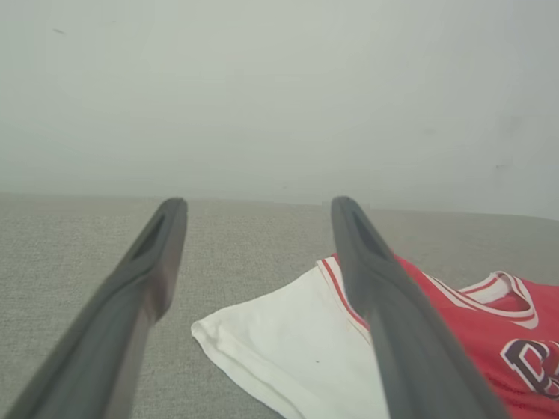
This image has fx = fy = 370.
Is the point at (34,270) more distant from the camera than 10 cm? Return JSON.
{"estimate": true}

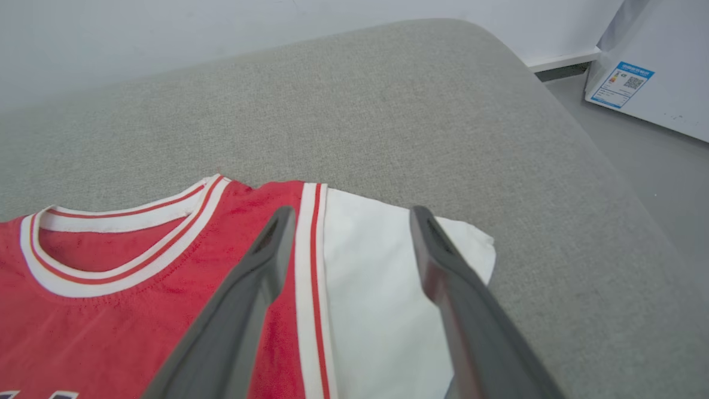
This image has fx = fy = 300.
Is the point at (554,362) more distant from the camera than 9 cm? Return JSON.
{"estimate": true}

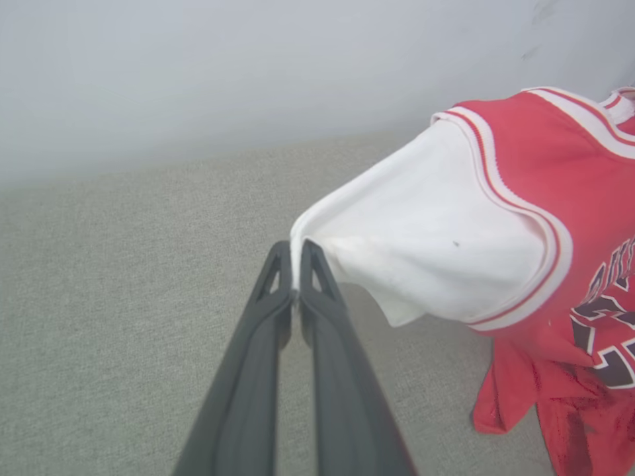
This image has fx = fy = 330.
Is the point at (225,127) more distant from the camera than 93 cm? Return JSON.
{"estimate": false}

